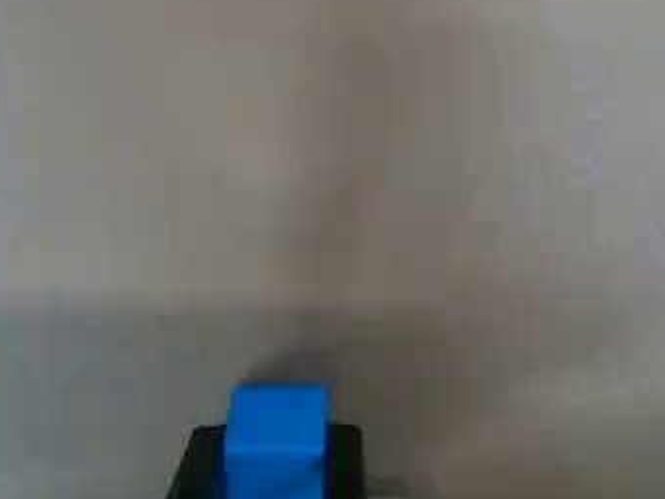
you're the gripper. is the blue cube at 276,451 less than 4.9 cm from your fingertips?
yes
